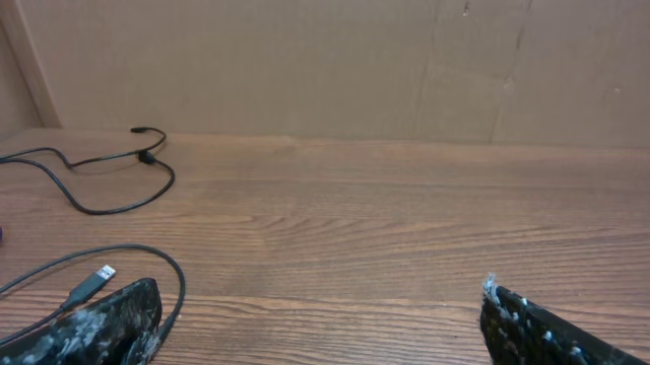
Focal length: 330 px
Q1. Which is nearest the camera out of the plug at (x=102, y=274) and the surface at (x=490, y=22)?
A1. the plug at (x=102, y=274)

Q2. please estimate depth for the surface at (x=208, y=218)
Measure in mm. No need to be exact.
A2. about 396 mm

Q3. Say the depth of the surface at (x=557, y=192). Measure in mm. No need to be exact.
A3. about 474 mm

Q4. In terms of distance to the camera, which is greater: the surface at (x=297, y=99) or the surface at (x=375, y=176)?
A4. the surface at (x=297, y=99)

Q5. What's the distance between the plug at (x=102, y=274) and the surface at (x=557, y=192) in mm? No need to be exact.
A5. about 574 mm

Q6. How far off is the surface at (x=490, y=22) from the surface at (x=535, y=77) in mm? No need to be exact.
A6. about 131 mm

